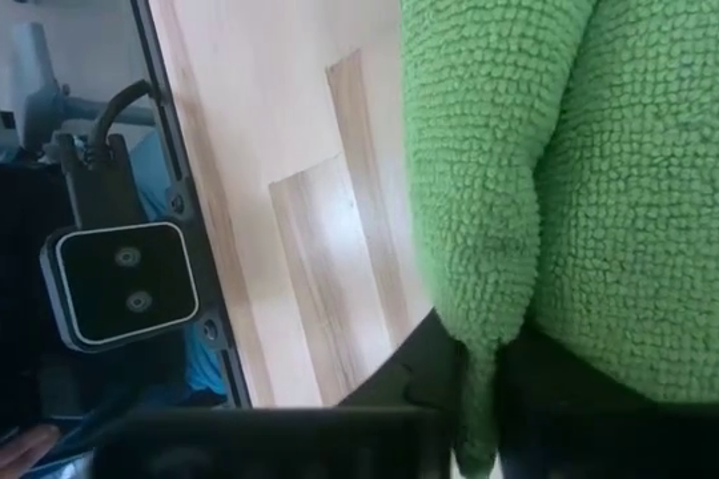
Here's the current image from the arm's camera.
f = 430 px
The end effector points straight at the green towel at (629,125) after shifting 2.5 centimetres right and 4.8 centimetres up.
